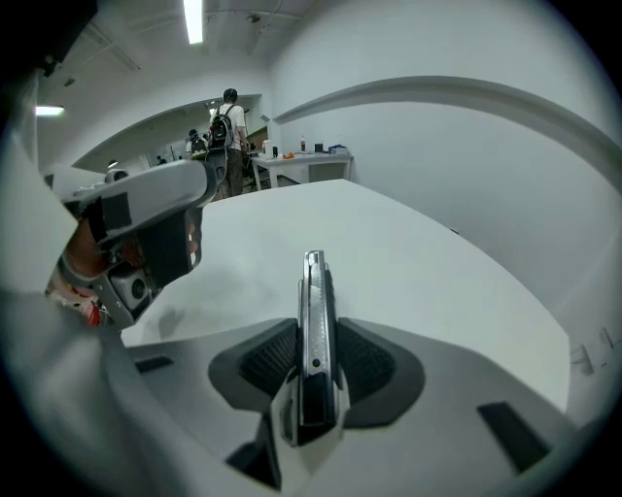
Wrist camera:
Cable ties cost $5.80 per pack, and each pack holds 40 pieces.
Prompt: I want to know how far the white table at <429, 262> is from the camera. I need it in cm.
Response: approx. 21.3 centimeters

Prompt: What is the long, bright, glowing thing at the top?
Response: It is a ceiling light.

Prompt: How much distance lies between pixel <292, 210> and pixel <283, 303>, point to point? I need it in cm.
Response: approx. 24.2 centimeters

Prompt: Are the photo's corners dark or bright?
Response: Mostly dark

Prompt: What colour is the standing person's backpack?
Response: Black

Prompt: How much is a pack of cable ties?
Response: A pack of cable ties costs $5.80.

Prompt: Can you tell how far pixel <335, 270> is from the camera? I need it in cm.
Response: approx. 20.7 centimeters

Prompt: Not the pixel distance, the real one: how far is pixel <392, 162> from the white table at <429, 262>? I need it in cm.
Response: approx. 143.7 centimeters

